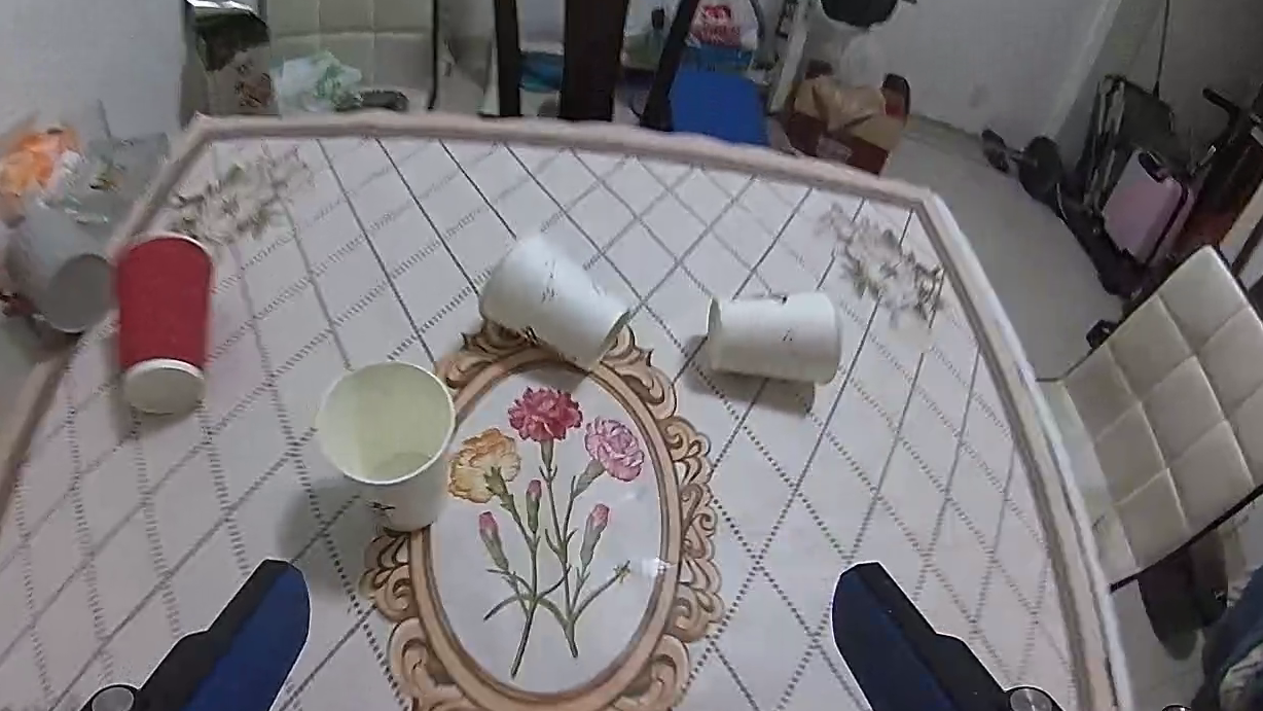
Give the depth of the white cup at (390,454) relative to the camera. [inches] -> Approximately 13in.
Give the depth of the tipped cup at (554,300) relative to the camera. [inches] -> Approximately 17in.
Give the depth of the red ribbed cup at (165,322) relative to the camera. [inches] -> Approximately 14in.
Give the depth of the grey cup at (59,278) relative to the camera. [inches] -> Approximately 15in.
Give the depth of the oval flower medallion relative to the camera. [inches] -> Approximately 15in.
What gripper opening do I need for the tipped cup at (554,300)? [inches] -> 2in, roughly.
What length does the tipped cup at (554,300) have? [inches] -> Roughly 4in at its longest.
